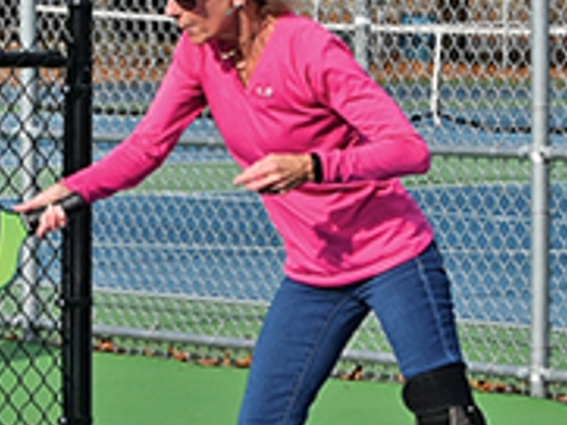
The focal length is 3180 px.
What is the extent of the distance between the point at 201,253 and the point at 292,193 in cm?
1218

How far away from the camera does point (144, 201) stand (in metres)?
24.4

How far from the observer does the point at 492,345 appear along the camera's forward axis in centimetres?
1486

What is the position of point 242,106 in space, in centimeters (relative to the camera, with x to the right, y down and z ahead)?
(-10, -26, 784)

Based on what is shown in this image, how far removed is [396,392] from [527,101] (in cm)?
1960

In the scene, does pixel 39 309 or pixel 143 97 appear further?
pixel 143 97

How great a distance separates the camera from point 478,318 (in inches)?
638

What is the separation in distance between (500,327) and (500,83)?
14.0 meters

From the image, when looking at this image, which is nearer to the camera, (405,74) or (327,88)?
(327,88)

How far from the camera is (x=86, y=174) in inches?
328

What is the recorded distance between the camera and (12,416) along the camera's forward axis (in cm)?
1261

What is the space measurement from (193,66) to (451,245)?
1299 centimetres

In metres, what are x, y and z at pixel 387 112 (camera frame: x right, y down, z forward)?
(0.24, -0.23, 7.33)

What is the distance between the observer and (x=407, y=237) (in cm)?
776

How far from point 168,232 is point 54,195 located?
13.3 meters

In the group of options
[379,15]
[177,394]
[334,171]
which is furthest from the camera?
[379,15]

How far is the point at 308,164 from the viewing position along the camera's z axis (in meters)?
7.19

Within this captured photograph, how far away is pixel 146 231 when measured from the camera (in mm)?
21723

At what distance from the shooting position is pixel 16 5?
95.3 ft

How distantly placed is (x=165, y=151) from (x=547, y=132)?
481 centimetres

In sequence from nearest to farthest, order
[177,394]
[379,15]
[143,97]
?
[177,394]
[379,15]
[143,97]

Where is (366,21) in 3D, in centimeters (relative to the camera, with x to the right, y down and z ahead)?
(36, -83, 1385)

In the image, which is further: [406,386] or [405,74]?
[405,74]
